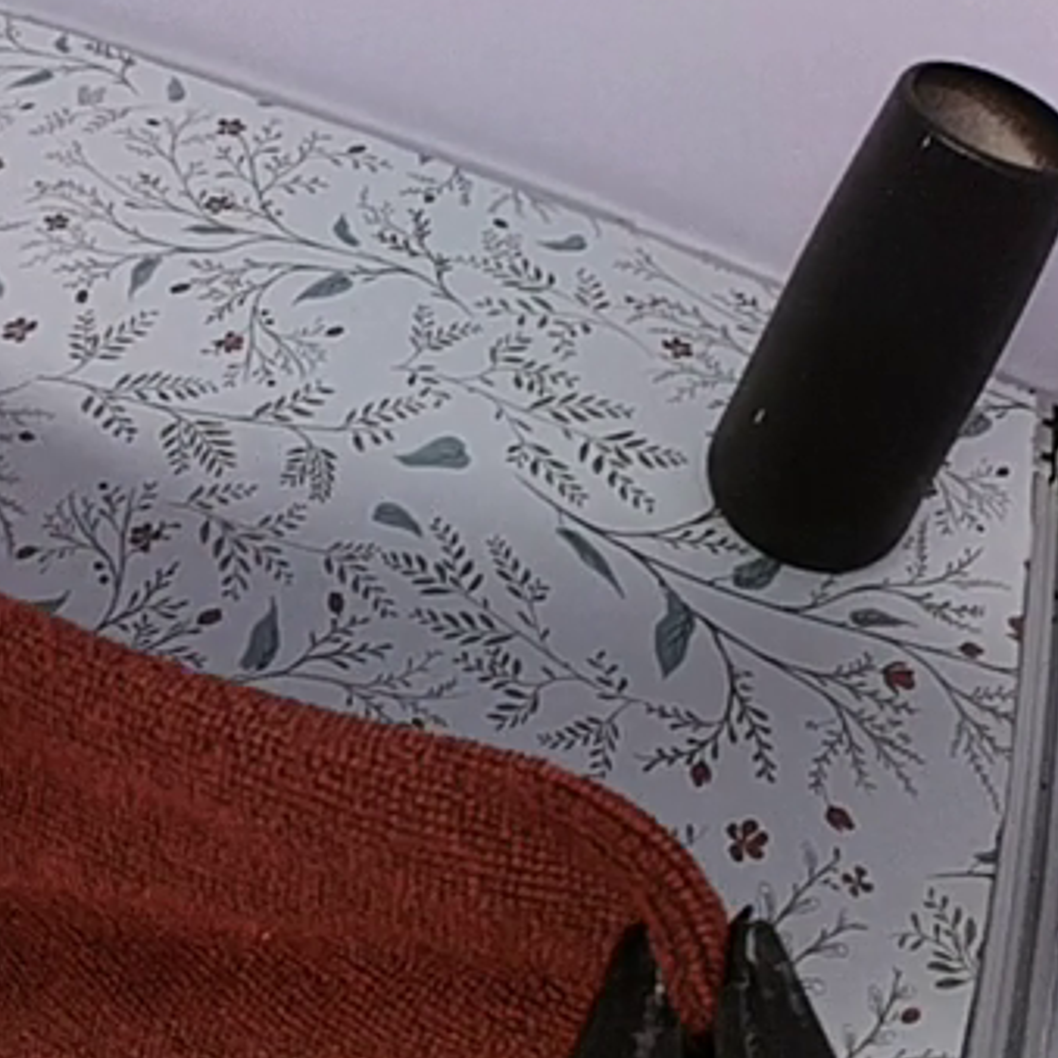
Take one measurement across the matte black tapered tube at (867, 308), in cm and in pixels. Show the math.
True size ≈ 8.3 cm
Edges: (793, 271), (991, 370)
Apparent size = √((991 − 793)² + (370 − 271)²) = 221 px
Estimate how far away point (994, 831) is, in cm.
39.5
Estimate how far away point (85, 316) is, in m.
0.45
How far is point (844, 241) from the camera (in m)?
0.37
